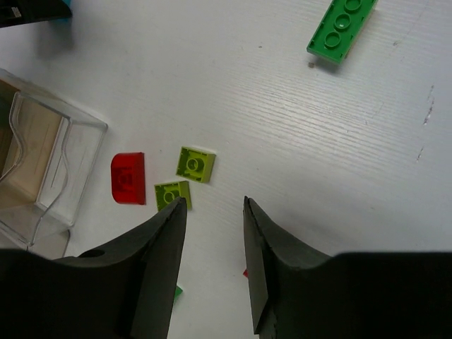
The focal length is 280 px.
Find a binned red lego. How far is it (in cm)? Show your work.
Location: (128, 165)
Edges: (128, 153), (128, 203)
Size in the image = 203 - 153 = 50 px
True size ≈ 5.8 cm
Depth = focal length × true size / size in the image = 280 × 5.8 / 50 = 32.5 cm
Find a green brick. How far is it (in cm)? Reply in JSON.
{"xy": [346, 17], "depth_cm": 23.0}
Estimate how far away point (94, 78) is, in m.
0.35
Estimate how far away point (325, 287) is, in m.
0.04
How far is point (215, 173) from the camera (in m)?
0.30
